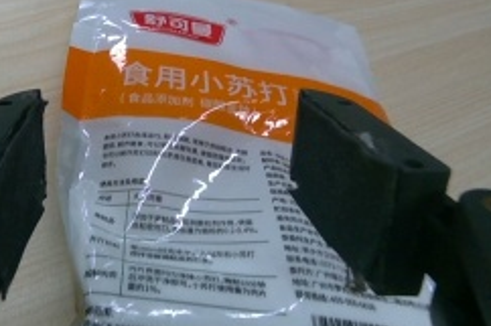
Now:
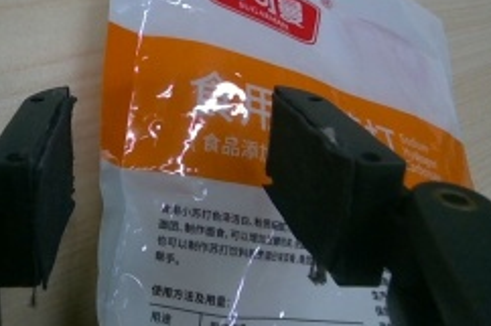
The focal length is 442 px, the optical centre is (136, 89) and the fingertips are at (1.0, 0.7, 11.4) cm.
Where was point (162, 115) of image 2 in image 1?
[105, 90]
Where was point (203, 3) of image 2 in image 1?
[134, 30]
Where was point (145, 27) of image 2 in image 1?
[93, 47]
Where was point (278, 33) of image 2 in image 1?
[190, 41]
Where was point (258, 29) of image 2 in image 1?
[174, 40]
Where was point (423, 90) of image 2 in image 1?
[325, 65]
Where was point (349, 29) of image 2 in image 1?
[252, 35]
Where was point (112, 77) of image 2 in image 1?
[70, 75]
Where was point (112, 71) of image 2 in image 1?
[71, 72]
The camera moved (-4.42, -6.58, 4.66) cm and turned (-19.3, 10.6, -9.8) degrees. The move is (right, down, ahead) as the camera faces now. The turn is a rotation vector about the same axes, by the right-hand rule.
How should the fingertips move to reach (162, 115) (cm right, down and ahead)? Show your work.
In image 1: (105, 90)
Lens distortion: small
Corrected for the turn = (105, 90) rotated by (19.3, -10.6, 9.8) degrees = (30, -80)
Disparity in y = -80 - 115 = -195 px
Pixels from centre = -80 - 89 = -169 px
Depth = (focal length * move down - pixels from centre * move ahead) / disparity = (442 * (-6.58) - (-169) * 4.66) / (-195) = (-2908.36 - (-787.54)) / (-195) = -2120.82 / (-195) = 10.9 cm
Right of the camera = (x - centre x) * depth / focal length = (162 - 136) * 10.9 / 442 = 0.6 cm
Down from the camera = (y - centre y) * depth / focal length = (115 - 89) * 10.9 / 442 = 0.6 cm
Offset = (right, down, depth) - fingertips = (0.6, 0.6, 10.9) - (1.0, 0.7, 11.4) = (-0.4, -0.1, -0.5) cm
Would closing now pinch that exact spot? yes
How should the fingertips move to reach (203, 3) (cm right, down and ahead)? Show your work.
In image 1: (134, 30)
Lens distortion: small
Corrected for the turn = (134, 30) rotated by (19.3, -10.6, 9.8) degrees = (71, -144)
Disparity in y = -144 - 3 = -147 px
Pixels from centre = -144 - 89 = -233 px
Depth = (focal length * move down - pixels from centre * move ahead) / disparity = (442 * (-6.58) - (-233) * 4.66) / (-147) = (-2908.36 - (-1085.78)) / (-147) = -1822.58 / (-147) = 12.4 cm
Right of the camera = (x - centre x) * depth / focal length = (203 - 136) * 12.4 / 442 = 1.9 cm
Down from the camera = (y - centre y) * depth / focal length = (3 - 89) * 12.4 / 442 = -2.4 cm
Offset = (right, down, depth) - fingertips = (1.9, -2.4, 12.4) - (1.0, 0.7, 11.4) = (0.9, -3.1, 1.0) cm
Would closing now pinch that exact spot? no
